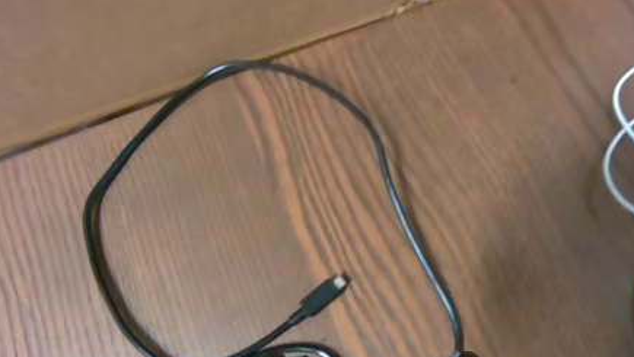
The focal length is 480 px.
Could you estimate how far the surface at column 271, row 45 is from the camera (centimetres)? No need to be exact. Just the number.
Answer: 32
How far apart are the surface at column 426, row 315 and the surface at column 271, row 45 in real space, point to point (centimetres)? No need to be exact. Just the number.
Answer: 20
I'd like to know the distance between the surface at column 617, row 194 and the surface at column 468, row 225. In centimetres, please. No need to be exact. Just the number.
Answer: 10
